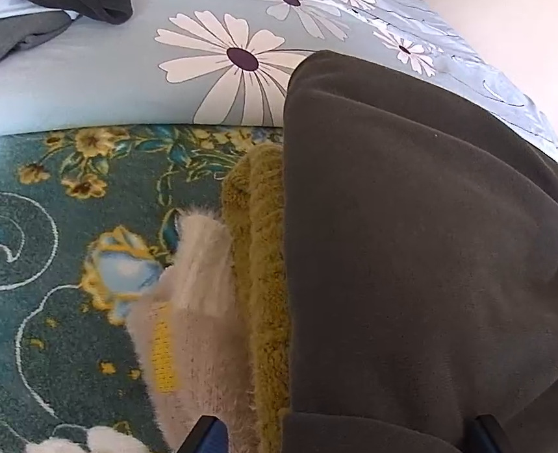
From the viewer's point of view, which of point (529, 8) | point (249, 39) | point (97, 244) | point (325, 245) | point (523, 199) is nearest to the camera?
point (325, 245)

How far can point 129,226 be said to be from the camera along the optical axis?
1.086ft

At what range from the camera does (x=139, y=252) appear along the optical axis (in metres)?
0.321

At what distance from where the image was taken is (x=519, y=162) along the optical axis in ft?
0.549

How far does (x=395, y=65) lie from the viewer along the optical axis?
64.0 centimetres

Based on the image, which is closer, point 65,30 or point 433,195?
point 433,195

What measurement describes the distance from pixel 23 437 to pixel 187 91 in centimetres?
34.9

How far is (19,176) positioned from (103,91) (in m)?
0.117

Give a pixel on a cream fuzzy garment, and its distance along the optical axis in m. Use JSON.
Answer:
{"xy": [205, 350], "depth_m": 0.174}

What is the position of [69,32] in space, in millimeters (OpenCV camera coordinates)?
(-252, -242, 390)

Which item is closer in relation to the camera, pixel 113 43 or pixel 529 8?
pixel 113 43

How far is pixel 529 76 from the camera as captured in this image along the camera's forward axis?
1918mm

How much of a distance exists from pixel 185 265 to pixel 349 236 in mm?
101

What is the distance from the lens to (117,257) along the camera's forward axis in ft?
1.019

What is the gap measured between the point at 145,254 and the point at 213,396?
0.185 meters

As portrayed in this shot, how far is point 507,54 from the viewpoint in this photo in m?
2.016

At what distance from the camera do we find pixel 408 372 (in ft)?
0.331

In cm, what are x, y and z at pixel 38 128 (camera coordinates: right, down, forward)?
(-24.5, -11.1, 34.7)

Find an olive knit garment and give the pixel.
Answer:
[264, 272]
